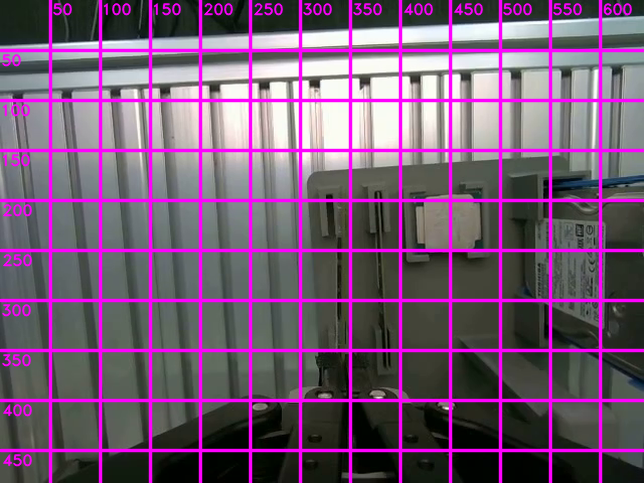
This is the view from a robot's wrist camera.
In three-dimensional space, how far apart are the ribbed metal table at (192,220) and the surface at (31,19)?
127.7cm.
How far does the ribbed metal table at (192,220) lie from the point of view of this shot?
32.6cm.
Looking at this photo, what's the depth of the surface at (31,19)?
114.6cm.
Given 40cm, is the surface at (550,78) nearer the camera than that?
Yes.
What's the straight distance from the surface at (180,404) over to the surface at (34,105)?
27.6cm.
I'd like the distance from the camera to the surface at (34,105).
31.8cm.
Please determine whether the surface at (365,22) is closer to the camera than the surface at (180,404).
No.
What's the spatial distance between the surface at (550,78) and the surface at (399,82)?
12.0cm.
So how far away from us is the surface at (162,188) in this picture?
32.3cm.
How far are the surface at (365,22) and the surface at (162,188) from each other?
104.5cm.
